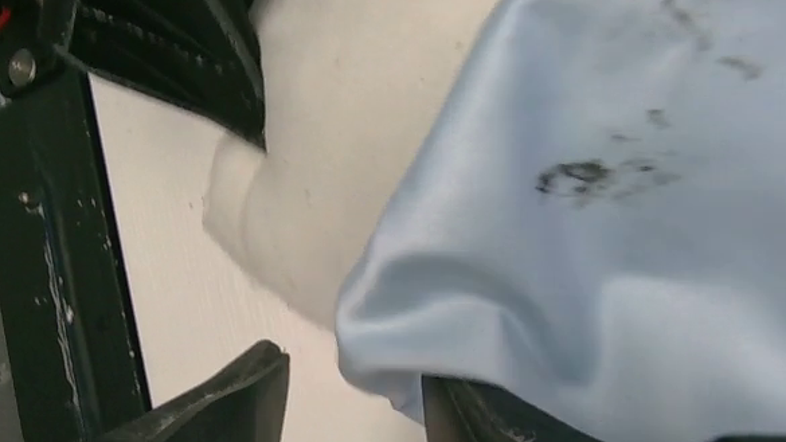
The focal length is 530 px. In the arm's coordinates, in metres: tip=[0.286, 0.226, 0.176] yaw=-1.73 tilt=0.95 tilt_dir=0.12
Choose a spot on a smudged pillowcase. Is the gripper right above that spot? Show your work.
Smudged pillowcase: at (582, 246)
Going straight down, the gripper lands at: (462, 329)
Gap right in the picture ≈ 0.060 m
Gap up in the picture ≈ 0.028 m
Picture right, in the arm's axes = (cos(yaw), sin(yaw)) = (cos(-1.73), sin(-1.73)) = (-0.159, -0.987)
Picture up, in the arm's axes = (-sin(yaw), cos(yaw)) = (0.987, -0.159)
Move = gap right × picture right + gap up × picture up = 0.060 × (-0.159, -0.987) + 0.028 × (0.987, -0.159) = (0.018, -0.064) m
New position = tip + move = (0.286, 0.226) + (0.018, -0.064) = (0.304, 0.162) m
Length of the move = √(0.018² + (-0.064)²) = 0.066 m
Lined up (within 0.02 m)? 0.066 ≥ 0.02, so no
